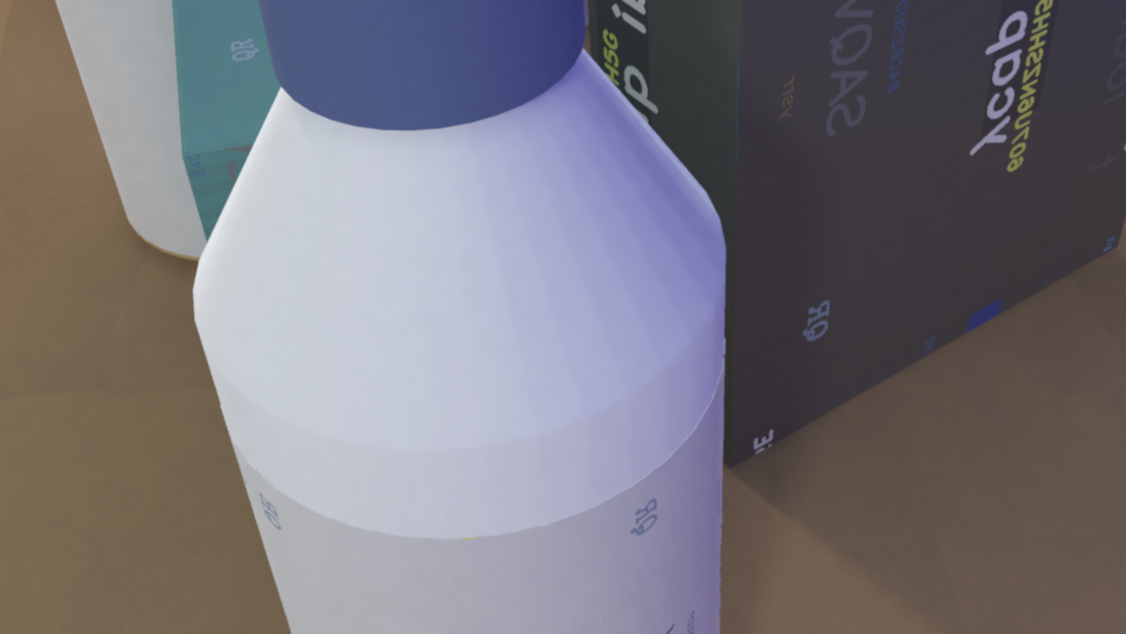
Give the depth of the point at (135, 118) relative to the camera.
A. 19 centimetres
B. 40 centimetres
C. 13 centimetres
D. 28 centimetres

D.

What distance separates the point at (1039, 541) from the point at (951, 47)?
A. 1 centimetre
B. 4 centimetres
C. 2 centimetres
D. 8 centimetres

D.

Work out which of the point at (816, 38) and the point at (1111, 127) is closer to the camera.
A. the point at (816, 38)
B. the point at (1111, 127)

A.

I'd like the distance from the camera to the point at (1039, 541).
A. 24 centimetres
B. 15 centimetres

A.

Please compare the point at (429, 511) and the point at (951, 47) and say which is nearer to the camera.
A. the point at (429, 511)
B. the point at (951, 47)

A.

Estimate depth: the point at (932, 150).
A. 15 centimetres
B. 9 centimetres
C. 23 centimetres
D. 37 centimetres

C.

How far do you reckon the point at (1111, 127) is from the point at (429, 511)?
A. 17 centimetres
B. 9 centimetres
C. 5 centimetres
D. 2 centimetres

A.

